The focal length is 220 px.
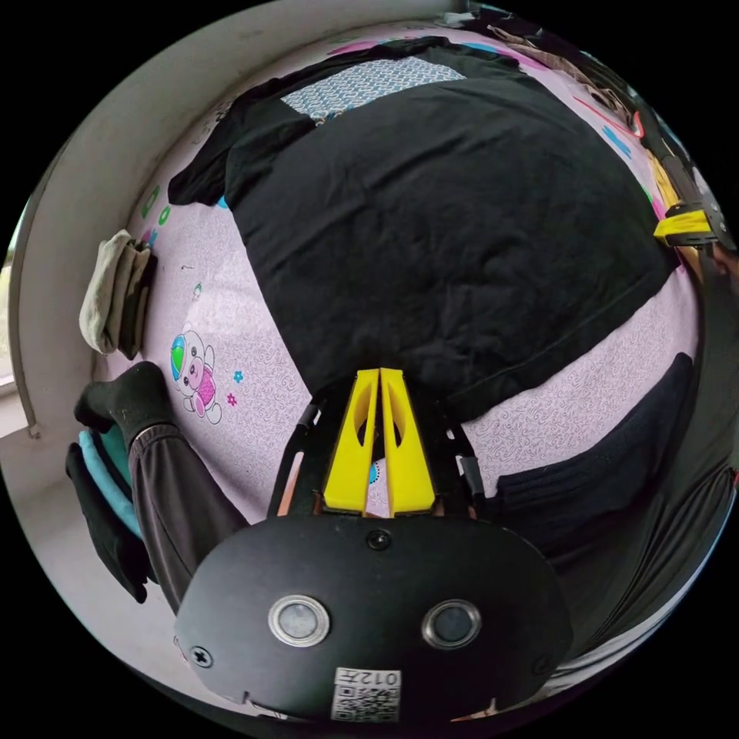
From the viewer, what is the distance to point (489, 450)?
9.08 inches

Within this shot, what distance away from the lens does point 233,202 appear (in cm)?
23.9

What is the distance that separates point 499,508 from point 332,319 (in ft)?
1.042

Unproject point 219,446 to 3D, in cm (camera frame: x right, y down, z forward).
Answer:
(-28.8, 13.1, 33.0)

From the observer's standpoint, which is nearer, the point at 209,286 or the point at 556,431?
the point at 556,431

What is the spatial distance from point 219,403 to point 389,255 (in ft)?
1.135

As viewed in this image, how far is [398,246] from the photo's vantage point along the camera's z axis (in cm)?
22.5

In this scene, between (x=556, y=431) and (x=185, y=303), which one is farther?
(x=185, y=303)

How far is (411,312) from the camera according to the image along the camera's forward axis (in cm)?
23.2

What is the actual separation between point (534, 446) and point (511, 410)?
6.3cm

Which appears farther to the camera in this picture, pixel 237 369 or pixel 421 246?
pixel 237 369

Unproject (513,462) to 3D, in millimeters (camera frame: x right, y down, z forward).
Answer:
(174, 108, 226)

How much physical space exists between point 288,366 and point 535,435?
0.326 metres

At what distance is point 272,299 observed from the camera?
0.261 meters

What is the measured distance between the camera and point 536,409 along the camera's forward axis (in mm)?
213

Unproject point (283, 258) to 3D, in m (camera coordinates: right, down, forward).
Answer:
(-0.122, -0.158, 0.251)

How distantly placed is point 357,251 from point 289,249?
97 millimetres

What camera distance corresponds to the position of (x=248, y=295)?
26.8 centimetres

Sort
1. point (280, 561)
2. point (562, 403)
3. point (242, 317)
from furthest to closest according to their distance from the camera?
point (242, 317) → point (562, 403) → point (280, 561)

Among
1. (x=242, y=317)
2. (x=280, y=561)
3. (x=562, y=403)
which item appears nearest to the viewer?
(x=280, y=561)

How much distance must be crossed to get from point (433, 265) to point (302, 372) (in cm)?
20.3

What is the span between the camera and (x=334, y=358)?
10.03 inches

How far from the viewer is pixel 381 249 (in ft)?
0.749
